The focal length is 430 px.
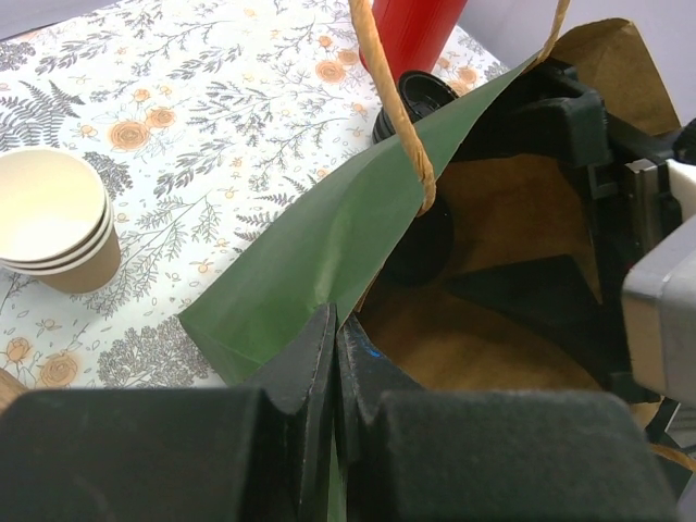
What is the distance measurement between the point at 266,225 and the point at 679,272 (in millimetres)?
382

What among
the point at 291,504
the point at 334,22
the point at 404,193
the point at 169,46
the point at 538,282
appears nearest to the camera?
the point at 291,504

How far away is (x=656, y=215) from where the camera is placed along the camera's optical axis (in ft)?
0.48

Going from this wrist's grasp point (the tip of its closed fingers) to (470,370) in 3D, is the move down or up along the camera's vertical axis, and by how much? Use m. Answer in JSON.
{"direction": "down", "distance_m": 0.049}

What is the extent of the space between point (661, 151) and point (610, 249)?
48 millimetres

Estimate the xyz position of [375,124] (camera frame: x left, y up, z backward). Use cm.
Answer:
(-4.2, 16.3, -49.5)

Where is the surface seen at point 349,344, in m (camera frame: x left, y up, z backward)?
(-0.002, -0.019, -0.105)

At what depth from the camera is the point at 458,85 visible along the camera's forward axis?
599 millimetres

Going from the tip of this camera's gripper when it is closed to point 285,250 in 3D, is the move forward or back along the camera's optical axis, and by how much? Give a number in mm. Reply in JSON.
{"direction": "forward", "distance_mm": 43}

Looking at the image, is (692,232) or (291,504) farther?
(692,232)

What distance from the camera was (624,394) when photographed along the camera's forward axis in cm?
17.8

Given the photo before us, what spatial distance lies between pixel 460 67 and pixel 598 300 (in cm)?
50.4

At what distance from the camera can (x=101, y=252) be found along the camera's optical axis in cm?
32.1

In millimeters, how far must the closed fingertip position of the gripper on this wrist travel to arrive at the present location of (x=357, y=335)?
38

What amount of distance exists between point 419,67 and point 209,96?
26.6cm

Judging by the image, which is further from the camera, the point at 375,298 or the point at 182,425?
the point at 375,298

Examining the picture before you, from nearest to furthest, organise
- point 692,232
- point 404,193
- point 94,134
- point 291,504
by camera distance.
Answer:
1. point 291,504
2. point 692,232
3. point 404,193
4. point 94,134

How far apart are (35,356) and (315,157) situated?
1.105 feet

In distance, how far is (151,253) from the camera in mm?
410

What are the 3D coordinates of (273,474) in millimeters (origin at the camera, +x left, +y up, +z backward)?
(6, -20, -40)

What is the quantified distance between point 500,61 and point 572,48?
58.5cm

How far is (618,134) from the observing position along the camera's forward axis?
0.17 m

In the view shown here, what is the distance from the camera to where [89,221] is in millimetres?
294

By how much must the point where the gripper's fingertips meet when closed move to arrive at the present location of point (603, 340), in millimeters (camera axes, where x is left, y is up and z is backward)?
(-121, -16, -42)

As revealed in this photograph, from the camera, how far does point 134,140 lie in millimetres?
455

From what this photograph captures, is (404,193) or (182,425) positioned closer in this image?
(182,425)

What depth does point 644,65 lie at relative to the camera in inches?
6.70
